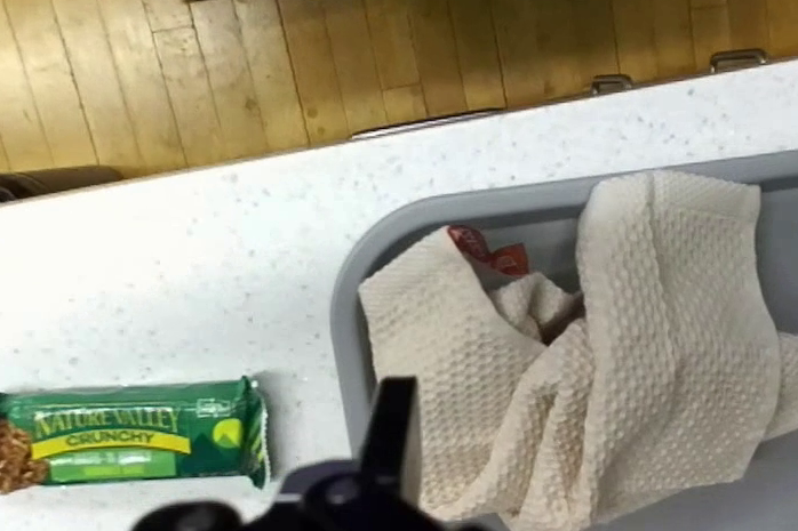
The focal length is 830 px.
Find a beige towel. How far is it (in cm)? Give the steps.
Location: (579, 427)
Edge pixels: (581, 218), (673, 492)
Size in the image = √((673 - 581)² + (492 - 218)²) = 289 px
Physical size ≈ 13.2 cm
Distance = focal length · physical size / size in the image = 830 · 13.2 / 289 = 37.9 cm
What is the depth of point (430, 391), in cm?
35.8
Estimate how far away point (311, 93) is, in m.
1.21
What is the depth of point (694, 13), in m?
1.26
